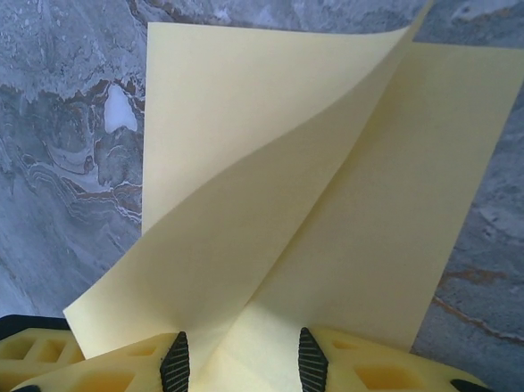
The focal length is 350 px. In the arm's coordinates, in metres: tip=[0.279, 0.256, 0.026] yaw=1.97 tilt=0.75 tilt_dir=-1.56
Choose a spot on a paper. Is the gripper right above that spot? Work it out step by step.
Paper: pixel (249, 256)
Going straight down, the gripper lands at: (269, 328)
Offset right in the picture: about -0.006 m
Offset up in the picture: about 0.021 m
Picture right, in the arm's axes = (cos(yaw), sin(yaw)) = (cos(1.97), sin(1.97)) = (-0.389, 0.921)
Picture up, in the arm's axes = (-sin(yaw), cos(yaw)) = (-0.921, -0.389)
Move = offset right * picture right + offset up * picture up = -0.006 * (-0.389, 0.921) + 0.021 * (-0.921, -0.389) = (-0.017, -0.014) m
Target = tip + move = (0.279, 0.256) + (-0.017, -0.014) = (0.262, 0.242) m
Distance to move = sqrt((-0.017)^2 + (-0.014)^2) = 0.022 m
Lined up (within 0.02 m)? 0.022 >= 0.02, so no
